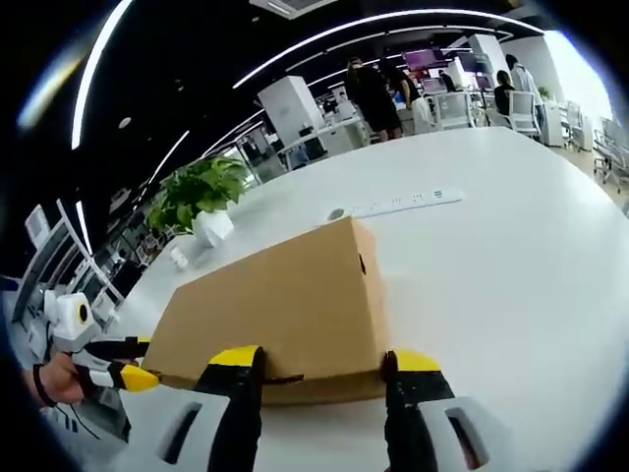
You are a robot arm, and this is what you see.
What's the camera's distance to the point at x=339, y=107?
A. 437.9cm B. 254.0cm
A. 437.9cm

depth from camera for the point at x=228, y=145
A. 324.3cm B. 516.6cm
B. 516.6cm

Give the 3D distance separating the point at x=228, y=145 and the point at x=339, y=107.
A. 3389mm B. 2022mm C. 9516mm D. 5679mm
A. 3389mm

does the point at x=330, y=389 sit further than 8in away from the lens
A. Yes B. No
B. No

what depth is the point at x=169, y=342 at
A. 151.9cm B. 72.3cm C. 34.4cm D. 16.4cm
D. 16.4cm

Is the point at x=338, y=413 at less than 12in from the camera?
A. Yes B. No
A. Yes

